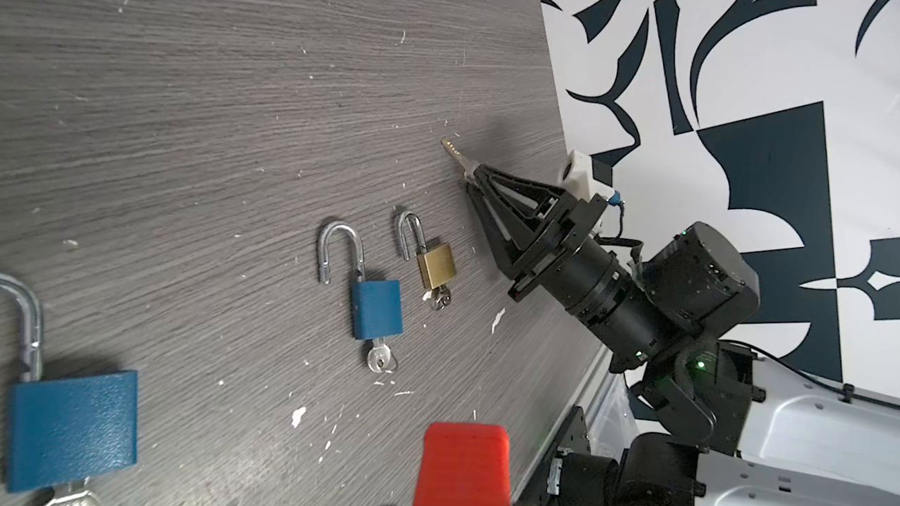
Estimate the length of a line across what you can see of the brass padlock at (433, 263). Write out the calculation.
Real span ≈ 7.3 cm
Edge pixels: (403, 211), (450, 292)
Span in pixels = √((450 − 403)² + (292 − 211)²) = 94 px
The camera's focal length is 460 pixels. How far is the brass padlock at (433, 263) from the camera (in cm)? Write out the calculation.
Depth = focal length × real span / span in pixels = 460 × 7.3 / 94 = 35.7 cm
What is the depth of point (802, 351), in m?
0.63
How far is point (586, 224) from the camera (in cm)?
36.0
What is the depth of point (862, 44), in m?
0.52
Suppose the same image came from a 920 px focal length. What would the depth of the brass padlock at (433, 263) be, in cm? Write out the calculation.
Depth = focal length × real span / span in pixels = 920 × 7.3 / 94 = 71.4 cm
